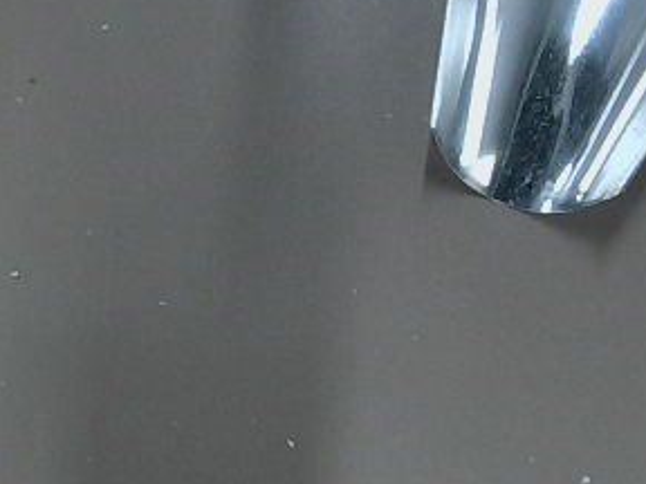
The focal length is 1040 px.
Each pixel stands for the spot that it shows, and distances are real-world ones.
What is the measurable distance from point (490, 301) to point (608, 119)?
0.239ft

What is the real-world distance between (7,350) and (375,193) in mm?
144

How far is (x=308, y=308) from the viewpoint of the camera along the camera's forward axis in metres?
0.366

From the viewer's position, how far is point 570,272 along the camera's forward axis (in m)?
0.360

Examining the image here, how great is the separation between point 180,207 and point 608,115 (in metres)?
0.151

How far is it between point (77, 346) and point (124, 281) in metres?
0.029

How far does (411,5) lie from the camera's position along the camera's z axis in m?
0.375

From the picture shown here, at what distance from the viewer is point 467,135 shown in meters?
0.350

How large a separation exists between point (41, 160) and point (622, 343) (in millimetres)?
217

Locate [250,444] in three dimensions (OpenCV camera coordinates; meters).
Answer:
(-0.026, 0.072, 0.363)

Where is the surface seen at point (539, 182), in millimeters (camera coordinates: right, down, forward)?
(72, -20, 347)

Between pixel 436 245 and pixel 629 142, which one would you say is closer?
pixel 629 142

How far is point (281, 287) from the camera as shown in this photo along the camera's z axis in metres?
0.368

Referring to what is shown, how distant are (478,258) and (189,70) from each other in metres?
0.124

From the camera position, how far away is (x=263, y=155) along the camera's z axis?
37.4 centimetres

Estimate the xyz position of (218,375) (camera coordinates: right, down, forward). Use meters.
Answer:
(-0.037, 0.048, 0.367)

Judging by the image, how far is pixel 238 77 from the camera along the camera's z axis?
1.239ft

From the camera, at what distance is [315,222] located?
370 millimetres

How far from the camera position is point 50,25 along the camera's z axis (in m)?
0.386
